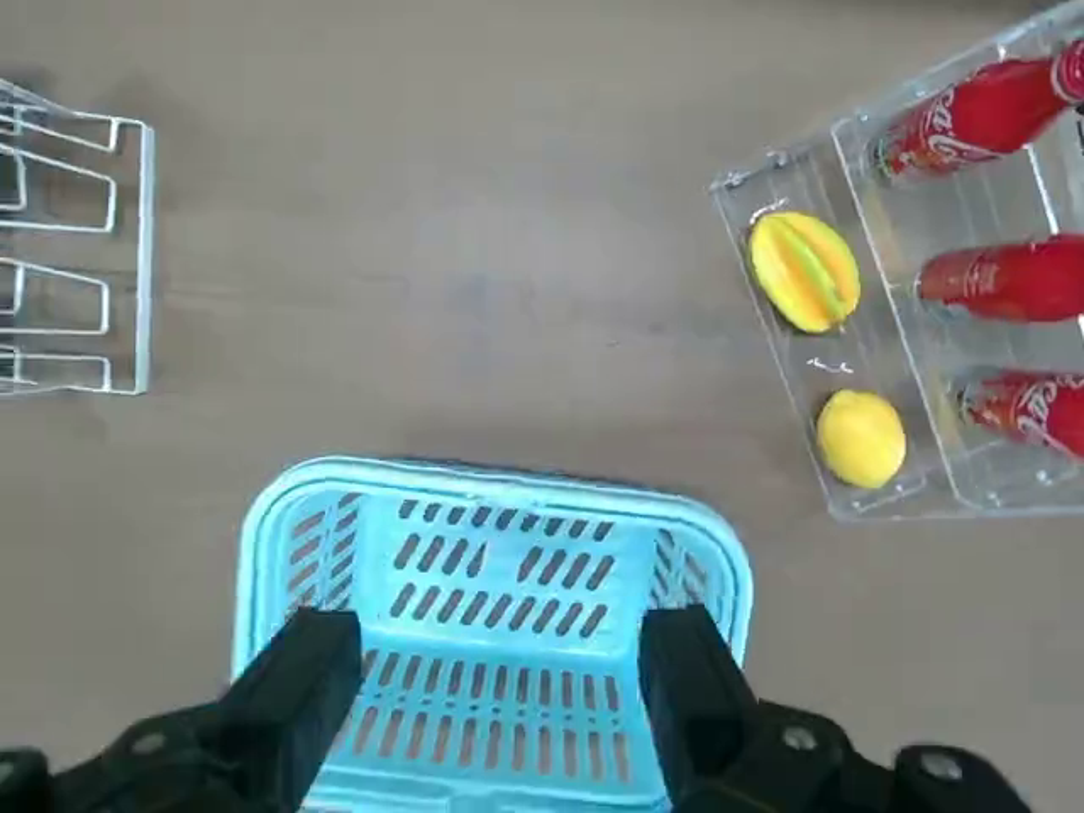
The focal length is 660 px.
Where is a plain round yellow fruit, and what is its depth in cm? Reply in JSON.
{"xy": [859, 427], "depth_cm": 52.4}
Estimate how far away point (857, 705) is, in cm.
61.1
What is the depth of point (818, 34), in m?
0.53
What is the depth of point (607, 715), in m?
0.53
